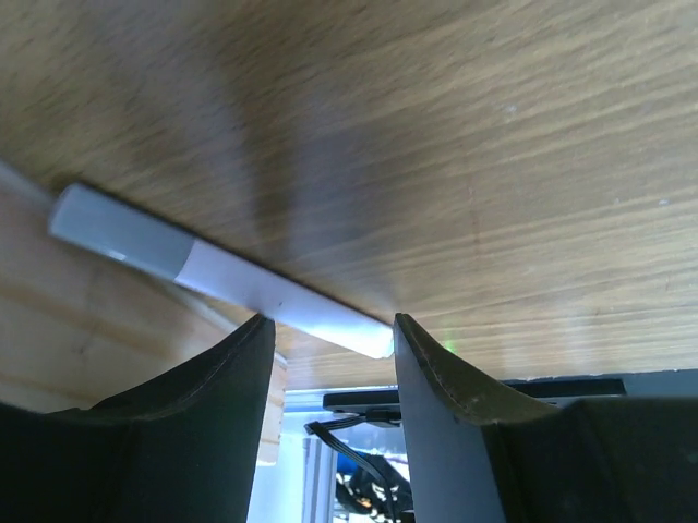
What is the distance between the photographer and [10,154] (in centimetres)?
8.8

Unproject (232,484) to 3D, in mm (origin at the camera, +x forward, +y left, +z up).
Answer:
(98, 28, -50)

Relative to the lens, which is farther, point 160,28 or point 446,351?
point 446,351

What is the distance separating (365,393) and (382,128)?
26.1cm

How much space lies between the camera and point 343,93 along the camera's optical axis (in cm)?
7.0

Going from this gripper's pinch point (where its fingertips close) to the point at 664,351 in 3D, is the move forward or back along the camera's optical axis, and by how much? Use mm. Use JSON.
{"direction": "forward", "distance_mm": 36}

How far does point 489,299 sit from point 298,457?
512 mm

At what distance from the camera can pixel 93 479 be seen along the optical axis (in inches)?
2.04

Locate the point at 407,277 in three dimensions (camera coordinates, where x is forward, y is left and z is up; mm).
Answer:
(132, -17, -3)

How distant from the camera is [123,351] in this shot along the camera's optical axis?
0.391 ft

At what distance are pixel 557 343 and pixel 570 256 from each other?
0.084 m

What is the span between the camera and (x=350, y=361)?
0.230 meters

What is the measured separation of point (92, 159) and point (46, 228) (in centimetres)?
2.4

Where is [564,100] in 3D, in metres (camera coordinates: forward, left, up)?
(0.069, -0.035, 0.027)

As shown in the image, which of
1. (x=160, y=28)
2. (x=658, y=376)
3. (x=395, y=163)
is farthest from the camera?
(x=658, y=376)

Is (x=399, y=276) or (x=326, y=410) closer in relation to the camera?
(x=399, y=276)

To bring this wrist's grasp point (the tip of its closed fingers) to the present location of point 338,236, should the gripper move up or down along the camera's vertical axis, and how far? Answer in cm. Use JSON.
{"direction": "up", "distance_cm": 2.7}

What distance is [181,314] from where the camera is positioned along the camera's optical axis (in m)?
0.144

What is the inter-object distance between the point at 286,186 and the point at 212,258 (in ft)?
0.119

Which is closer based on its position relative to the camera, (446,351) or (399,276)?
(446,351)

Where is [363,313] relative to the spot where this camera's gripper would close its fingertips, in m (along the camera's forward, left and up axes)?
(0.013, -0.011, 0.001)

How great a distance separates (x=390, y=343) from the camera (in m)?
0.168

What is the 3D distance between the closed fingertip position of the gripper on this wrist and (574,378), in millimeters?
175

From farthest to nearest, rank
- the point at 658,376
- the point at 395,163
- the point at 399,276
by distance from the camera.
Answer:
the point at 658,376, the point at 399,276, the point at 395,163

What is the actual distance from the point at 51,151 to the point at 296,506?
0.576 meters

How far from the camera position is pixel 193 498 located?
7.5cm

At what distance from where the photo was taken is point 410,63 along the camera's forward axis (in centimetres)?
6.5
